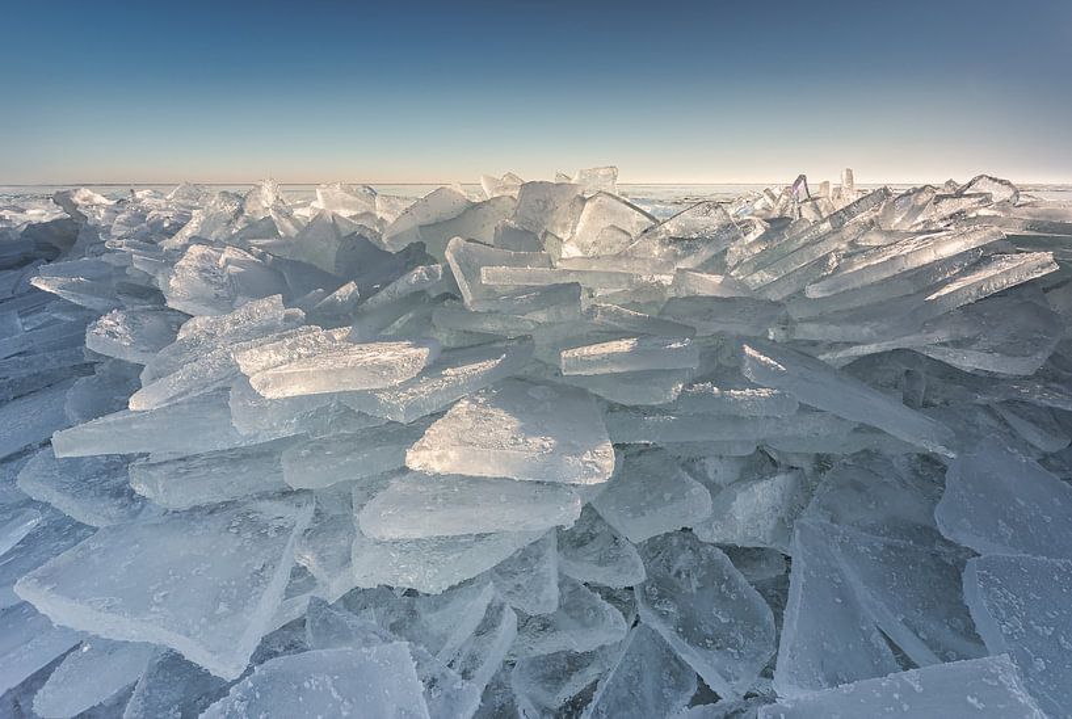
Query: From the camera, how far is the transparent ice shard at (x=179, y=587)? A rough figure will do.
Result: 1.5 metres.
